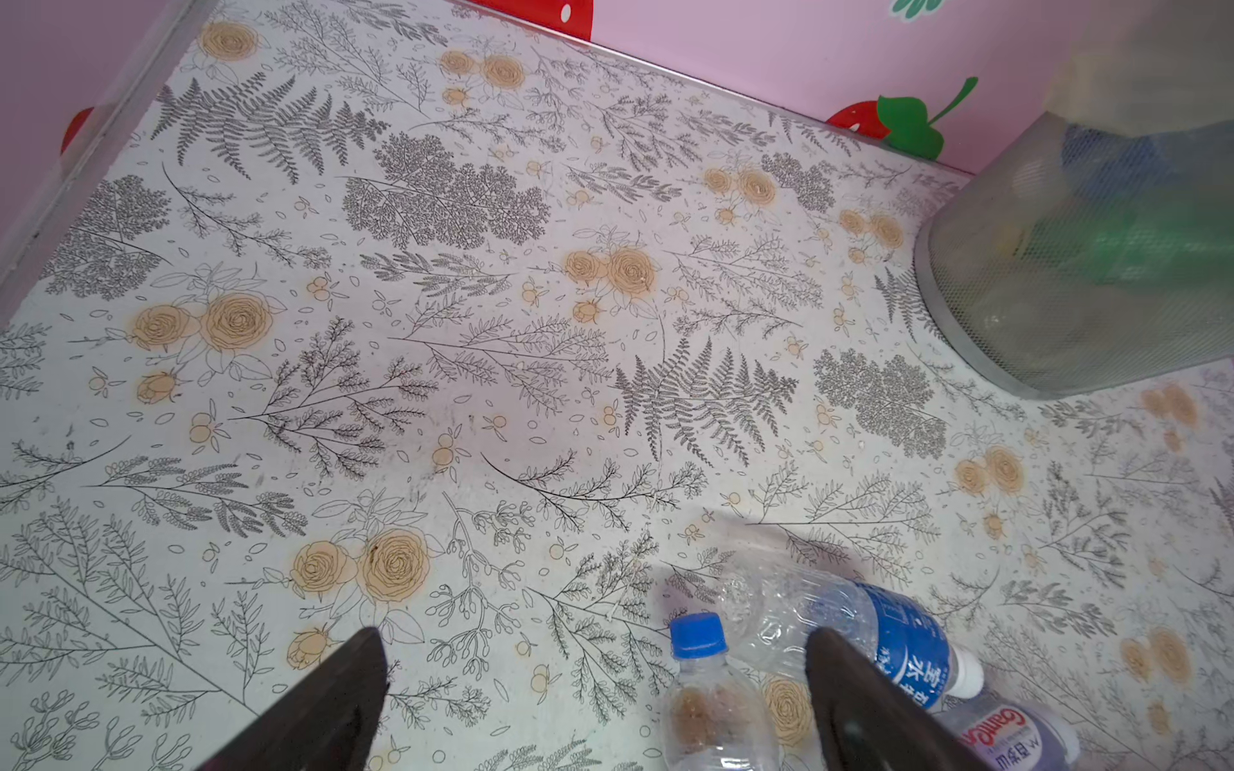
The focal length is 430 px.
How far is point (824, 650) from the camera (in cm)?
8.8
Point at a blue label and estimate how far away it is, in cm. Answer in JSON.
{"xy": [910, 656], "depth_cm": 24.0}
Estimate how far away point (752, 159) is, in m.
0.431
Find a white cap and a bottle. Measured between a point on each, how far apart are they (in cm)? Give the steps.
White cap: at (966, 678), depth ~ 26.5 cm
Bottle: at (777, 598), depth ~ 25.3 cm
Difference in the image plane ~ 13.2 cm
Depth difference = 26.5 - 25.3 = 1.2 cm
Straight-line distance = sqrt(difference in the image plane**2 + depth difference**2) = sqrt(13.2**2 + 1.2**2) = 13.3 cm
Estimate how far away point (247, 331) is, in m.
0.282
